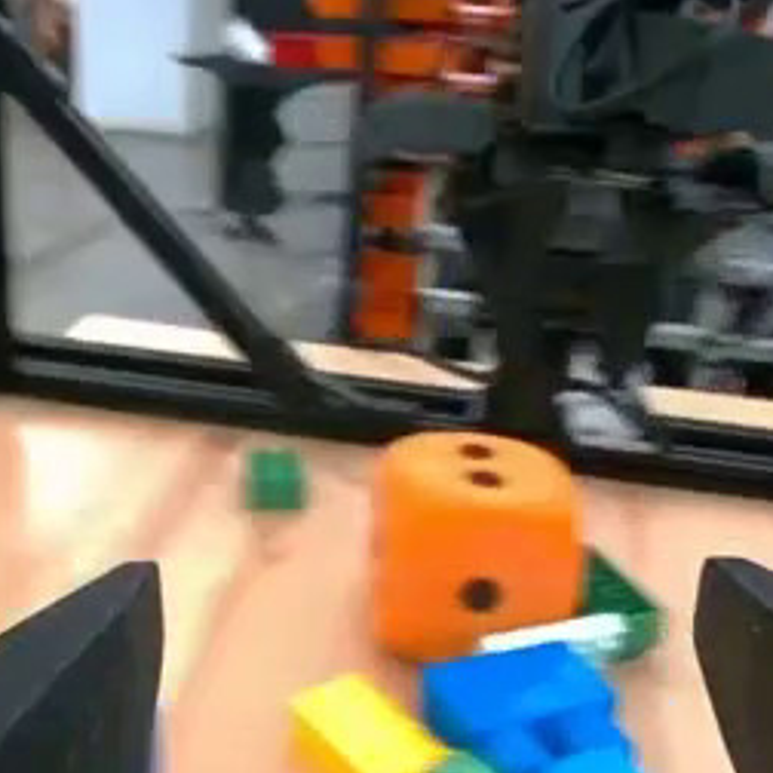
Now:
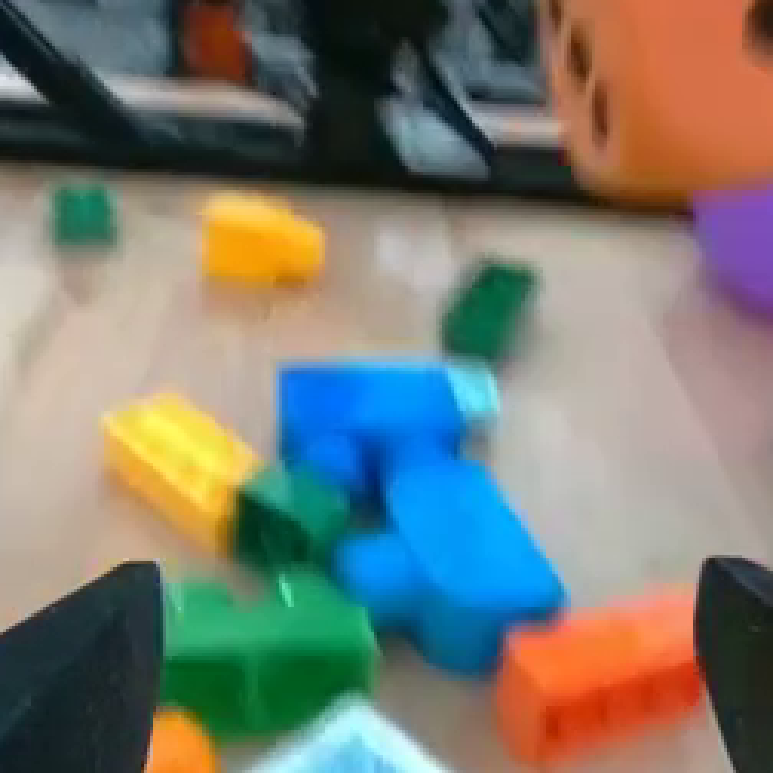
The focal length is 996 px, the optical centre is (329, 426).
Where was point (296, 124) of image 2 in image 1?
[474, 396]
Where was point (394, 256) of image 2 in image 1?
hidden
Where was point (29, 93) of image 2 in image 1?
[229, 357]
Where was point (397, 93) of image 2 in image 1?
[573, 377]
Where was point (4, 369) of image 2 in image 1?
[199, 629]
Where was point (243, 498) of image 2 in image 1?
out of view
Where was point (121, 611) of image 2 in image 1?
on the gripper
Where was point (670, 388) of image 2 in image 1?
out of view
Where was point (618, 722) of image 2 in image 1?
out of view
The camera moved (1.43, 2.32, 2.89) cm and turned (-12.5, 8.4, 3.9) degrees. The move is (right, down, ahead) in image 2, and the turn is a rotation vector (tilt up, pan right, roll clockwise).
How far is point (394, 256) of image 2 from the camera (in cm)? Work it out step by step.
In image 1: hidden, so can't triangulate
Depth: about 52.9 cm
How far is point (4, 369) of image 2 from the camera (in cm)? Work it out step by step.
In image 1: (199, 629)
Lens distortion: small
Corrected for the turn = (199, 629) rotated by (12.5, -8.4, -3.9) degrees = (58, 425)
Shift in y = 425 - 369 = 56 px
Pixels from centre = 425 - 426 = -1 px
Depth = (focal length * move down - pixels from centre * move ahead) / shift = (996 * 2.32 - (-1) * 2.89) / 56 = (2310.72 - (-2.89)) / 56 = 2313.61 / 56 = 41.3 cm
